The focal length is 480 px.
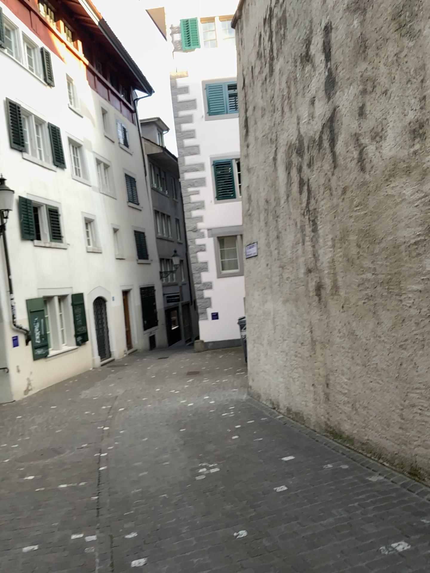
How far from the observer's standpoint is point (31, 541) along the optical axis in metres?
3.56

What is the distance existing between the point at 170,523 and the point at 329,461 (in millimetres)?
1623

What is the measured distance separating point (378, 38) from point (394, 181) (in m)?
1.18

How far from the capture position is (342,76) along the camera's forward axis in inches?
173

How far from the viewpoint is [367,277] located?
4.24 metres

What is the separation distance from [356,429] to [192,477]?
64.8 inches

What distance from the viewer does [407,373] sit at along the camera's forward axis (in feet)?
12.1

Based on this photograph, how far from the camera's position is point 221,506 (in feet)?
12.4

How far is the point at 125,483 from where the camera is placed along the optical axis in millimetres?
4684

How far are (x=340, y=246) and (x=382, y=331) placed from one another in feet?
3.47

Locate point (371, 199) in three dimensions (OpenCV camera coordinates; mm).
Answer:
(1319, -678, 4023)

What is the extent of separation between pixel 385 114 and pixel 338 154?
2.85ft

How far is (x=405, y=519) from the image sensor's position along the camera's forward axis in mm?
3121

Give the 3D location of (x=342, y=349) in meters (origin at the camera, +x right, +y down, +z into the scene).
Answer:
(1.31, 0.70, 4.90)

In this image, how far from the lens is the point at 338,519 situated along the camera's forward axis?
10.6 ft

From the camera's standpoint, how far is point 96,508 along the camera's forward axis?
13.5 ft

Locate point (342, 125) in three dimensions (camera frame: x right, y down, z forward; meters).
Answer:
(1.18, -1.43, 4.43)
